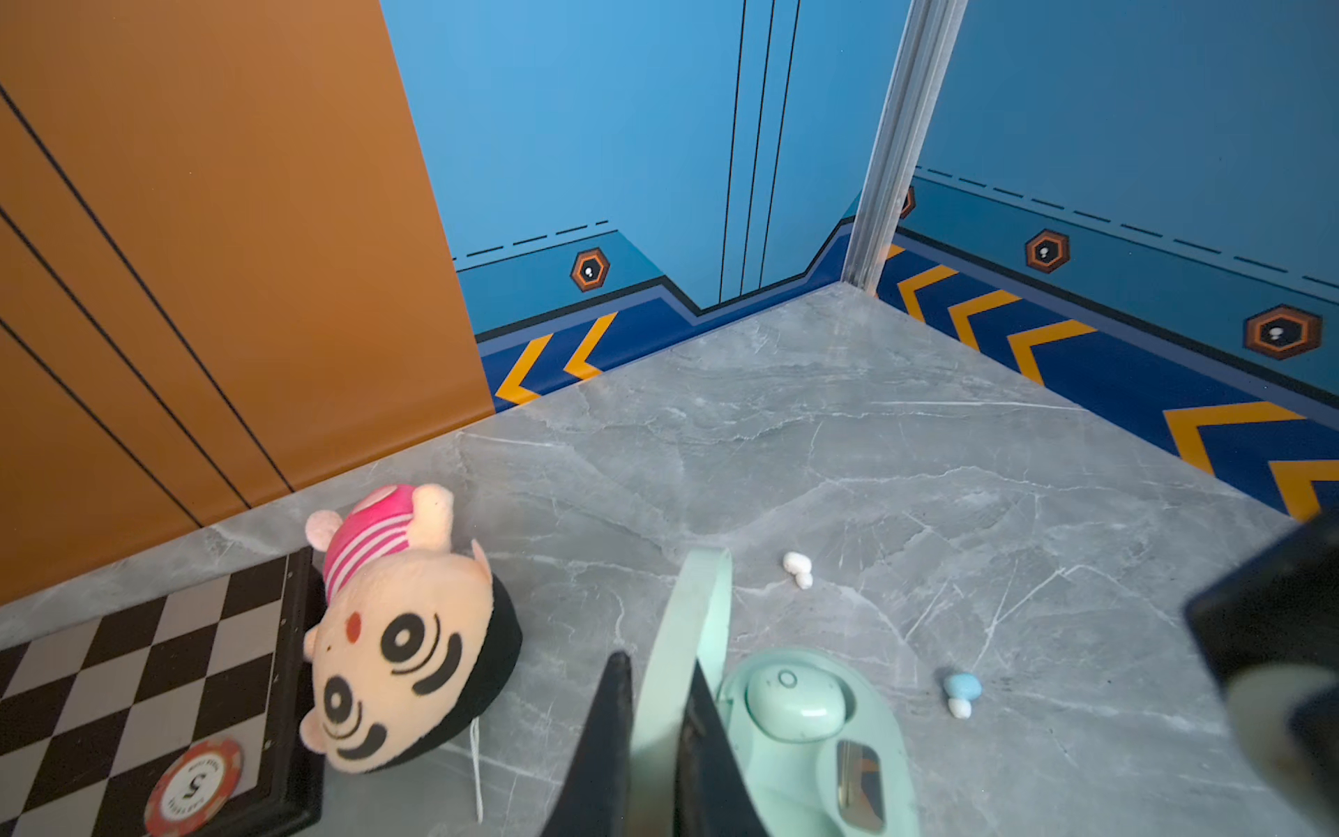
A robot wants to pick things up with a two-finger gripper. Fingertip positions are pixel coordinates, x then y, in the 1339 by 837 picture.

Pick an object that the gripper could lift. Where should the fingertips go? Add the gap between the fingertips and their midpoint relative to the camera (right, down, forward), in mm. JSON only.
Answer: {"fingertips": [[916, 691], [1002, 697]], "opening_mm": 54, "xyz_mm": [199, 173, 304]}

